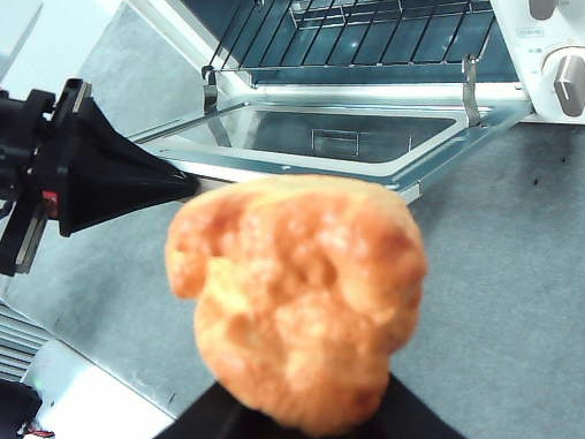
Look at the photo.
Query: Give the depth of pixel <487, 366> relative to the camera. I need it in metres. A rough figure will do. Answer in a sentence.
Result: It's about 0.31 m away.
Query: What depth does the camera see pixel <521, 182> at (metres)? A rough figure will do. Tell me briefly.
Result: 0.35 m, roughly.
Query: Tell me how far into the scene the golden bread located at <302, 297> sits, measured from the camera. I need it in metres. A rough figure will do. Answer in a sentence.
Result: I'd say 0.08 m.
